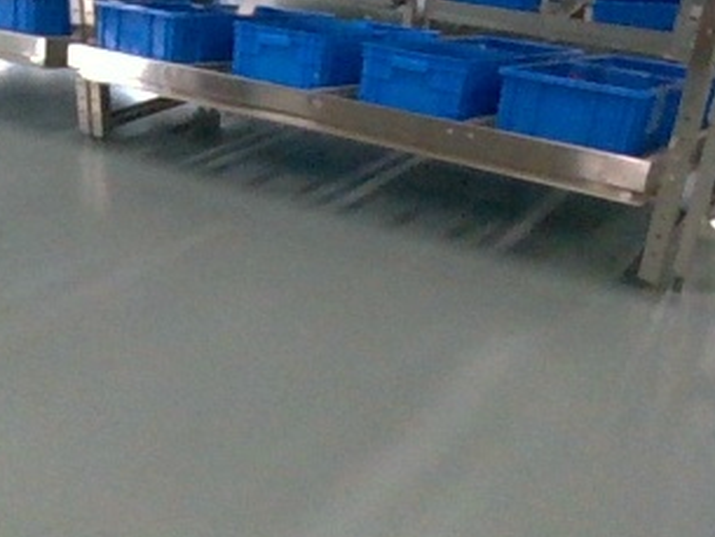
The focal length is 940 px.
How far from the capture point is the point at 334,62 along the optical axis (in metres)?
2.75

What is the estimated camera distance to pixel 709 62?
2240mm

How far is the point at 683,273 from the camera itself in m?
2.50

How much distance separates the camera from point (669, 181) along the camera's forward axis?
2.38 meters
